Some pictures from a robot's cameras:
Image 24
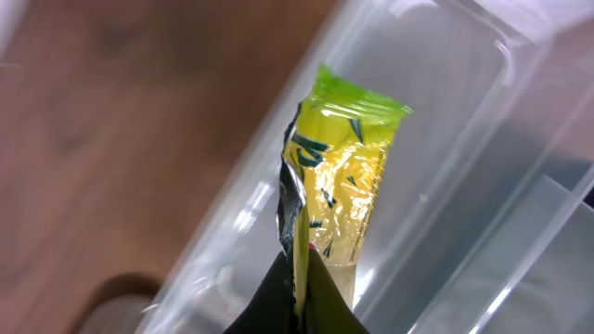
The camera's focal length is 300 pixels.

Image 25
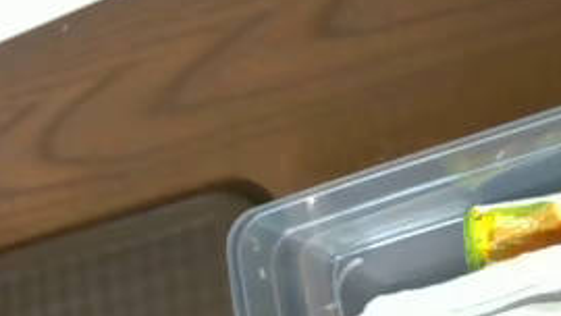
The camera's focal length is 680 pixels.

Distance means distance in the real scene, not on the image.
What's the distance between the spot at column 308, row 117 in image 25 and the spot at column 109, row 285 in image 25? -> ~7.3 inches
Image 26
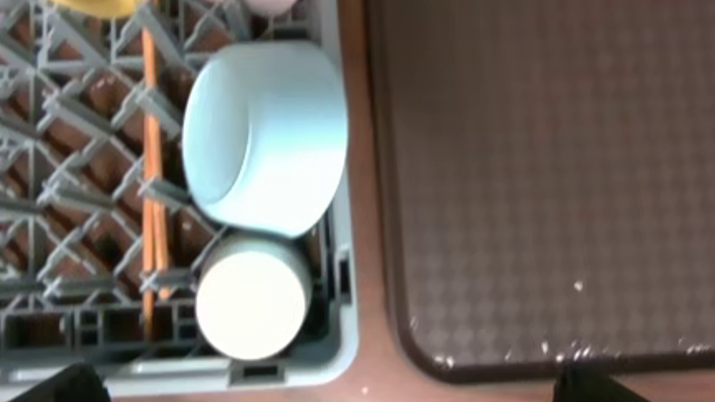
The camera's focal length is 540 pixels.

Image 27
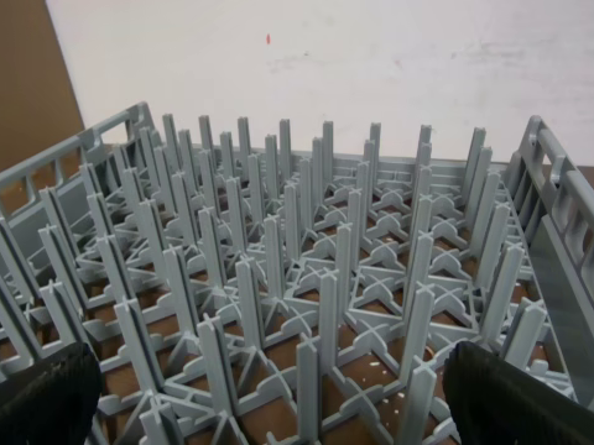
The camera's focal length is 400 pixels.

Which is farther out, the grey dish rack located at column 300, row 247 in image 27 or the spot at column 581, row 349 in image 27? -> The grey dish rack located at column 300, row 247 in image 27
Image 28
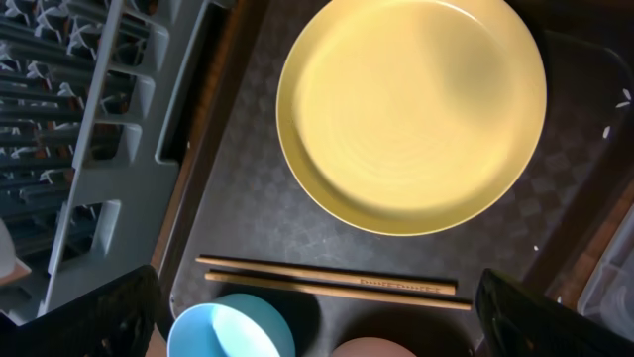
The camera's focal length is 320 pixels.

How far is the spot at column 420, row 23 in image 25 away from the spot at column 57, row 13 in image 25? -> ~11.9 inches
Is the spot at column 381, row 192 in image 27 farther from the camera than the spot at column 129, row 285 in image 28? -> Yes
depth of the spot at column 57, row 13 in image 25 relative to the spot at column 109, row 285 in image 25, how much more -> ~3.6 inches
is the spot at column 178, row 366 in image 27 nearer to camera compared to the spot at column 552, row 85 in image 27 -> Yes
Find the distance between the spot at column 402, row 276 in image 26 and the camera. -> ~15.1 inches
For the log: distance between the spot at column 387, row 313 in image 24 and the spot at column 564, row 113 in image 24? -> ~8.0 inches
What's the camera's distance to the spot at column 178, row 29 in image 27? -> ~21.9 inches
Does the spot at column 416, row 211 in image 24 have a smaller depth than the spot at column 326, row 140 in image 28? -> Yes
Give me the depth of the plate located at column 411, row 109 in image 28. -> ~9.5 inches
